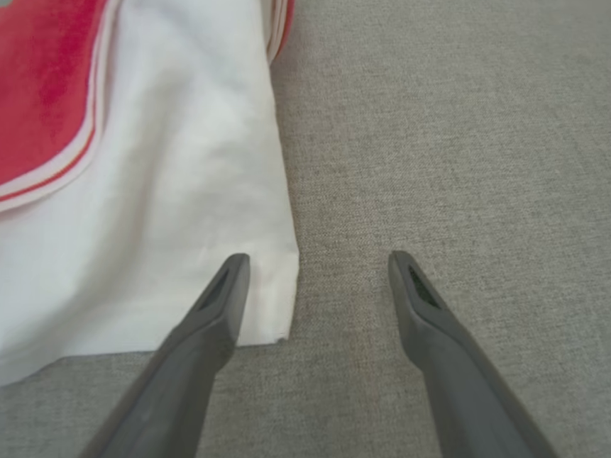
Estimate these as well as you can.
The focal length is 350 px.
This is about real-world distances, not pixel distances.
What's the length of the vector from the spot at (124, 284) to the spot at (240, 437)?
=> About 6.3 cm, straight-line.
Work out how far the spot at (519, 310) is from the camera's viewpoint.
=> Somewhere near 11.6 cm.
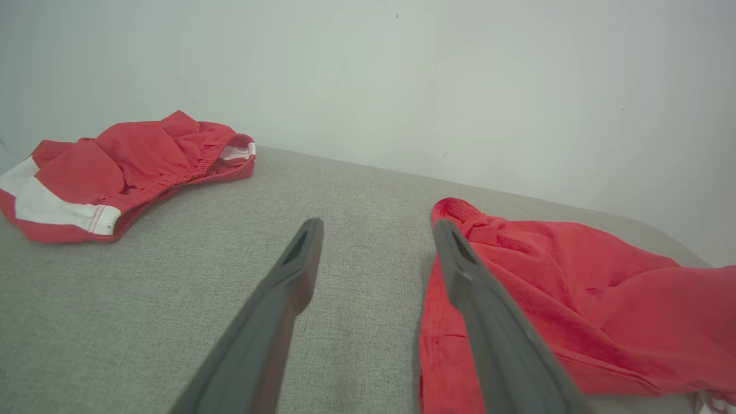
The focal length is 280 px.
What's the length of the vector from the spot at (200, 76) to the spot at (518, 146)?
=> About 72.2 cm, straight-line.
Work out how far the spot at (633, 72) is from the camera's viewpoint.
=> Somewhere near 59.4 cm.
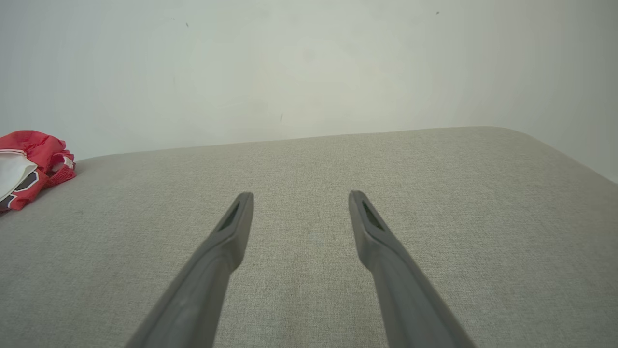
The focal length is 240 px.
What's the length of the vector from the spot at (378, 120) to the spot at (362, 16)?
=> About 24.0 cm, straight-line.
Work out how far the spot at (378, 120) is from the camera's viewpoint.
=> Somewhere near 63.2 cm.
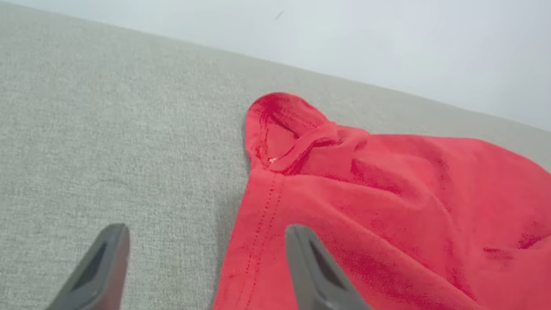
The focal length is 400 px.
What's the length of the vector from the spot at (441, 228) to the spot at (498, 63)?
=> About 62.0 cm, straight-line.
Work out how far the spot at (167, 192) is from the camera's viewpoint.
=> Somewhere near 21.8 cm.
